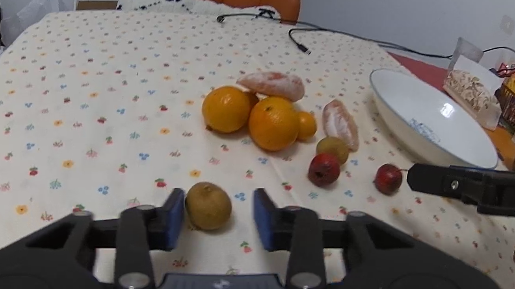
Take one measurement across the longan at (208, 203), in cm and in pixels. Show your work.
Physical span ≈ 2.9 cm
Opposite edges: (208, 181), (208, 231)
Apparent span = 231 − 181 = 50 px
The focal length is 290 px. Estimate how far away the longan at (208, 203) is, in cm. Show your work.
Depth = focal length × physical span ÷ apparent span = 290 × 2.9 ÷ 50 = 16.8 cm
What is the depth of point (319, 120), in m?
0.287
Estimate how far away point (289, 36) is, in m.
0.506
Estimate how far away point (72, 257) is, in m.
0.064
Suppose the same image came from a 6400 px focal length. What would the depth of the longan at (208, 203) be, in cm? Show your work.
Depth = focal length × physical span ÷ apparent span = 6400 × 2.9 ÷ 50 = 371.2 cm
